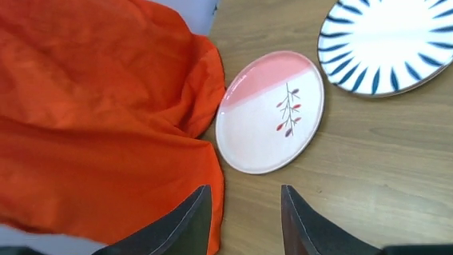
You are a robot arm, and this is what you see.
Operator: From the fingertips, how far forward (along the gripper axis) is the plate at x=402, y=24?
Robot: approx. 0.316 m
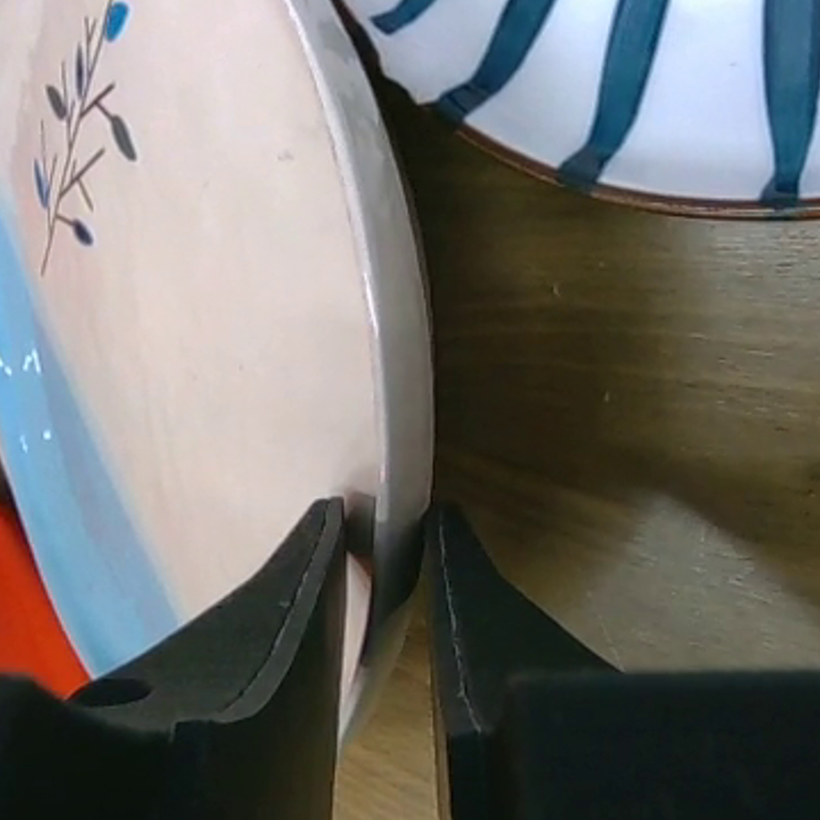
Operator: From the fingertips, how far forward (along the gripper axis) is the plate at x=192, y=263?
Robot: approx. 0.074 m
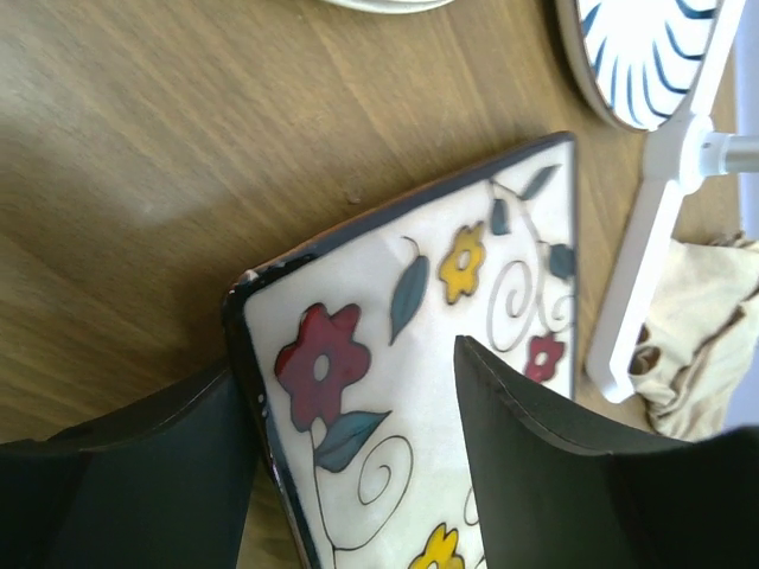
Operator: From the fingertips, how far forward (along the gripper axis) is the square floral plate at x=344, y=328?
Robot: approx. 0.005 m
